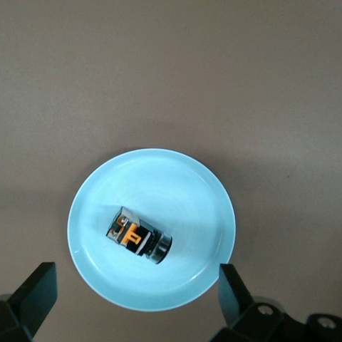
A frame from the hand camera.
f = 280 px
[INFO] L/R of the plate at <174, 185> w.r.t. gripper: Right.
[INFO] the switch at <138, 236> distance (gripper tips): 12.3 centimeters.
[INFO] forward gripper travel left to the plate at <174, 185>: 15.4 centimeters.
